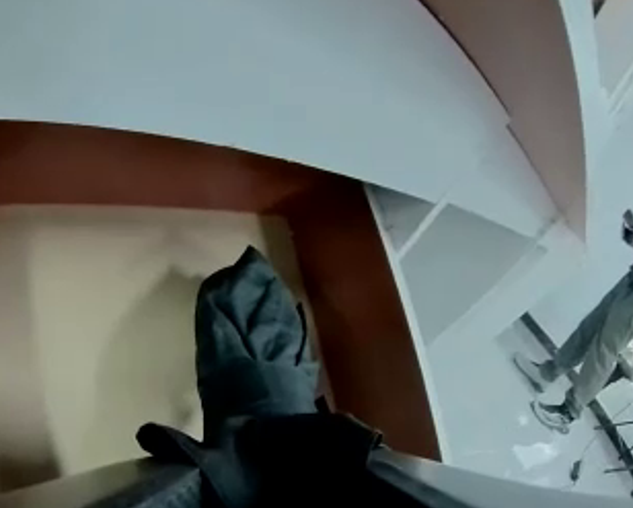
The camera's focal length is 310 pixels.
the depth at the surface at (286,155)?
12.5 centimeters.

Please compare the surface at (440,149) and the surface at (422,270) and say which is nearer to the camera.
The surface at (440,149).

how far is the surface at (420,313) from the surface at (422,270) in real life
11.0 centimeters.

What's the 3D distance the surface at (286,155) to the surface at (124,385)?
17.2 centimeters.

